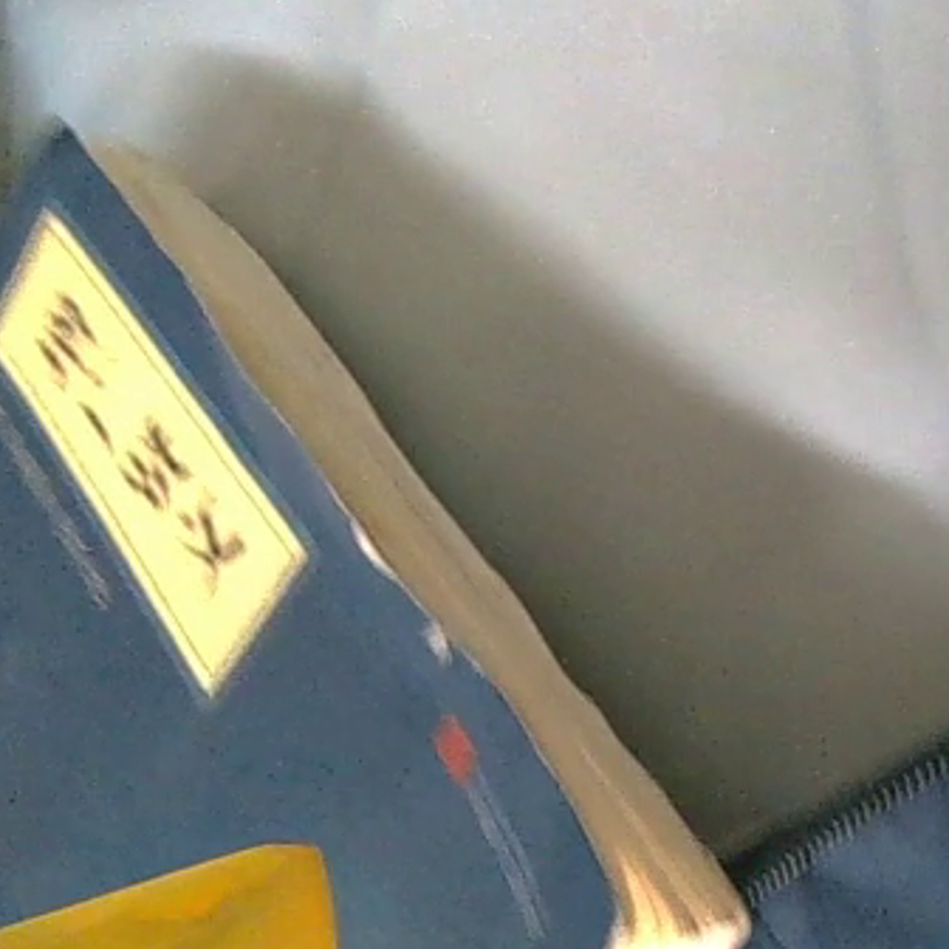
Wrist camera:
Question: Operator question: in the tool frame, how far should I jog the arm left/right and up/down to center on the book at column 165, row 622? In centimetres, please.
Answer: Left by 7.6 centimetres; down by 2.7 centimetres.

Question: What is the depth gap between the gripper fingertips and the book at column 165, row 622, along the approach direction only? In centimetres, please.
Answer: 8.1 centimetres.

